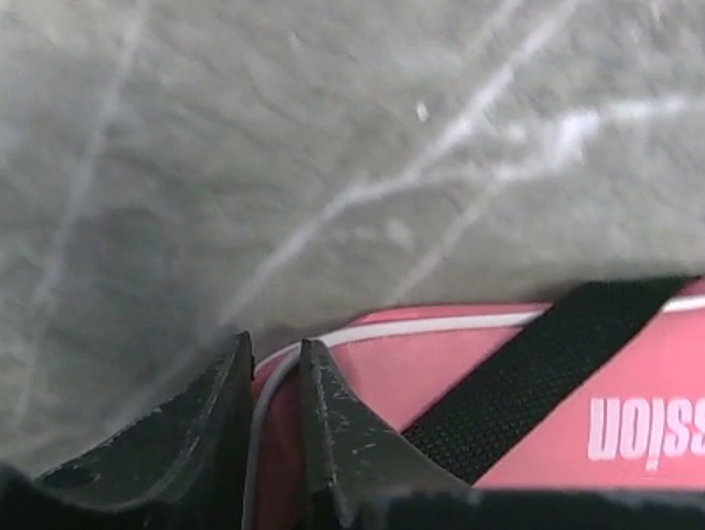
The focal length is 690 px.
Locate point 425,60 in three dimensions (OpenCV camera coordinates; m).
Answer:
(0.017, -0.047, 0.159)

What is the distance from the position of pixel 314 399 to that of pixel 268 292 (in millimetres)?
54

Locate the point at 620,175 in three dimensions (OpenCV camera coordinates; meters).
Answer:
(0.074, -0.025, 0.196)

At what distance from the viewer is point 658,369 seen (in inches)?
7.51

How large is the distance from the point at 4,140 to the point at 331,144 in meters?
0.067

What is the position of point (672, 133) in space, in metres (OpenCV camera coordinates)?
(0.091, -0.037, 0.201)

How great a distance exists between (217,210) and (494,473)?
9.6 centimetres

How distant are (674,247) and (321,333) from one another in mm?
118

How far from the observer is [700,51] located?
19.8 centimetres

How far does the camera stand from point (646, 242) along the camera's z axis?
208mm

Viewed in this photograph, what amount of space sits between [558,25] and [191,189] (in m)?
0.100

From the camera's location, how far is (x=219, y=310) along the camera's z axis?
0.151 m

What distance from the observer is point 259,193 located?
0.487 ft

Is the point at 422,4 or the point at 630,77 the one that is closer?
the point at 422,4

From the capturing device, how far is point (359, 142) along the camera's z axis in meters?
0.156

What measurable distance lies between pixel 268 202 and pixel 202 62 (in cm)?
3.3

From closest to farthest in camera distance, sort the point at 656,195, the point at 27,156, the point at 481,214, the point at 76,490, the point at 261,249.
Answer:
the point at 76,490, the point at 27,156, the point at 261,249, the point at 481,214, the point at 656,195

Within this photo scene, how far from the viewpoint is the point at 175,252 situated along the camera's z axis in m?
0.143

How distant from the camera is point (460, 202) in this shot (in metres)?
0.174

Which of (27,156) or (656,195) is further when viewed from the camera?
(656,195)

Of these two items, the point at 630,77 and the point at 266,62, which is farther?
the point at 630,77

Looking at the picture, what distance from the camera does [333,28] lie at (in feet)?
0.480

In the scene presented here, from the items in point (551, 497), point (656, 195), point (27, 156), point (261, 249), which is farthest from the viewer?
point (656, 195)
